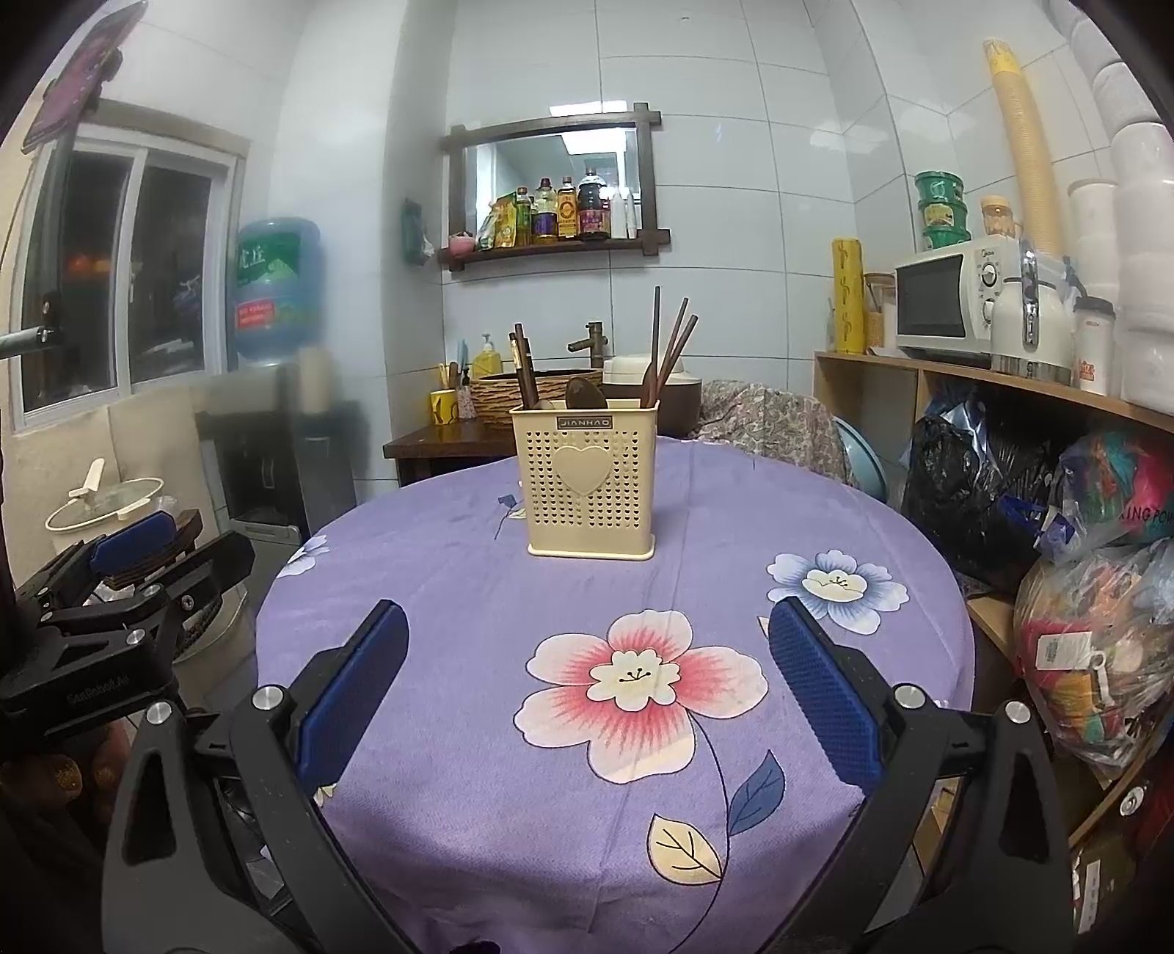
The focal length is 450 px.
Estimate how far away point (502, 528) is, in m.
0.542
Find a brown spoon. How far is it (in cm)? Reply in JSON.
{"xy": [585, 393], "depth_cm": 41.8}
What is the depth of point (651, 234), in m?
1.272
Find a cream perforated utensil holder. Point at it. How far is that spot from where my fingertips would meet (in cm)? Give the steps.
Where the fingertips would meet: pixel (592, 598), depth ≈ 12.9 cm
Cream perforated utensil holder: pixel (591, 480), depth ≈ 43.4 cm
Ahead = object depth - fingertip depth = 43.4 - 12.9 = 30.5 cm
Right of the fingertips ≈ 0.2 cm
Down from the fingertips ≈ -3.0 cm
Distance = √(ahead² + right² + down²) = √(30.5² + 0.2² + (-3.0)²) = 30.6 cm
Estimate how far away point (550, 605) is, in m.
0.378
